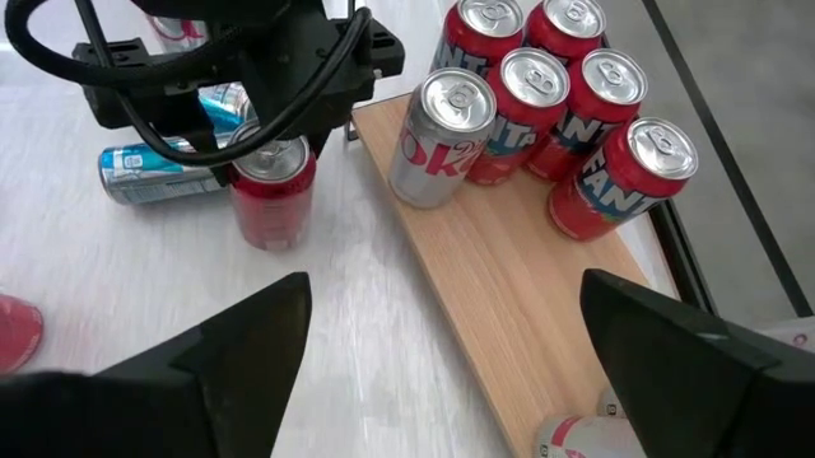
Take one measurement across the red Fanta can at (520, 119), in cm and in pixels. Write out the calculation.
Actual span ≈ 11.1 cm
Opposite edges: (509, 177), (535, 48)
Apparent span = √((535 - 509)² + (177 - 48)²) = 132 px
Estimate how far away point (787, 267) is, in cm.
152.4
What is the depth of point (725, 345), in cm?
7.0
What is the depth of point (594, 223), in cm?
35.7
